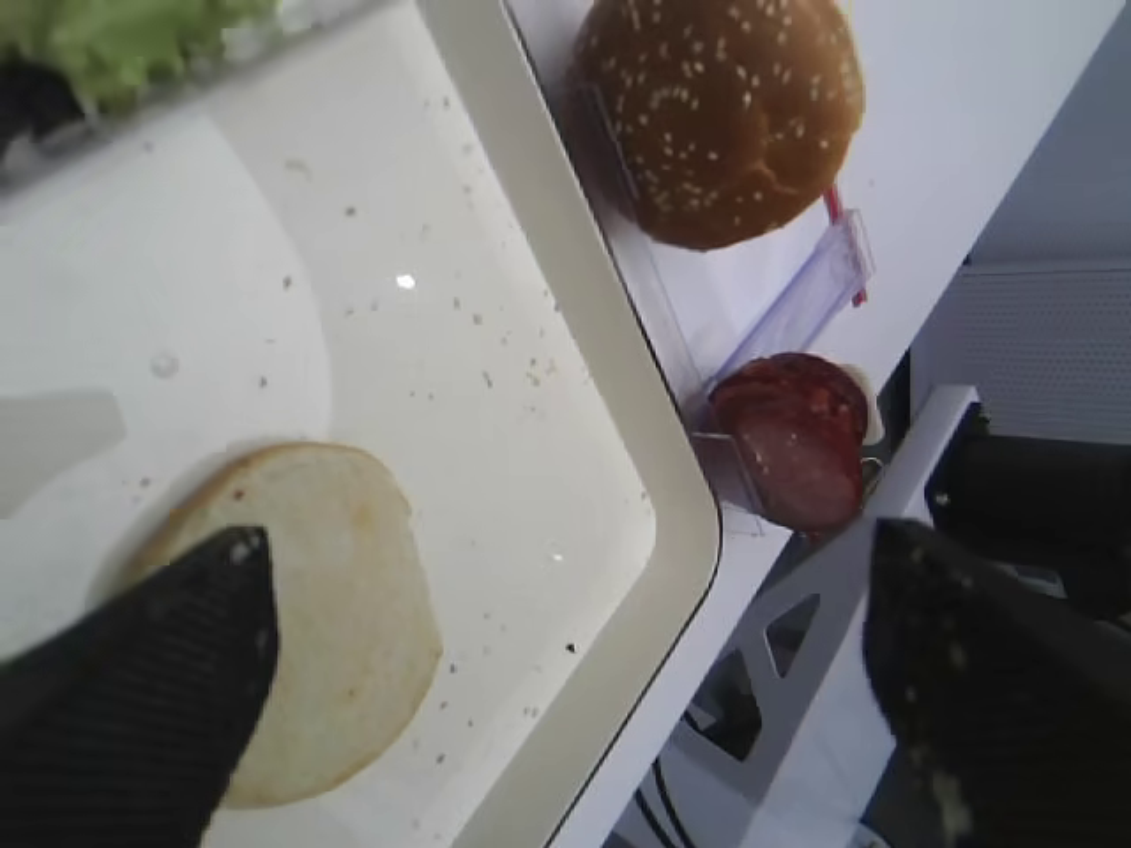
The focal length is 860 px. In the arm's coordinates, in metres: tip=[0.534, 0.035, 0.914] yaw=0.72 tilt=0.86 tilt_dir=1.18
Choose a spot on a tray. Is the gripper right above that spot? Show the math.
Tray: at (584, 444)
Where the gripper would land: (209, 495)
Offset right in the picture ≈ 0.137 m
Offset up in the picture ≈ 0.000 m
Picture right, in the arm's axes = (cos(yaw), sin(yaw)) = (cos(0.72), sin(0.72)) = (0.752, 0.659)
Picture up, in the arm's axes = (-sin(yaw), cos(yaw)) = (-0.659, 0.752)
Move = offset right × picture right + offset up × picture up = 0.137 × (0.752, 0.659) + 0.000 × (-0.659, 0.752) = (0.103, 0.090) m
New position = tip + move = (0.534, 0.035) + (0.103, 0.090) = (0.637, 0.125) m
Length of the move = √(0.103² + 0.090²) = 0.137 m
Lined up (within 0.02 m)? 0.137 ≥ 0.02, so no
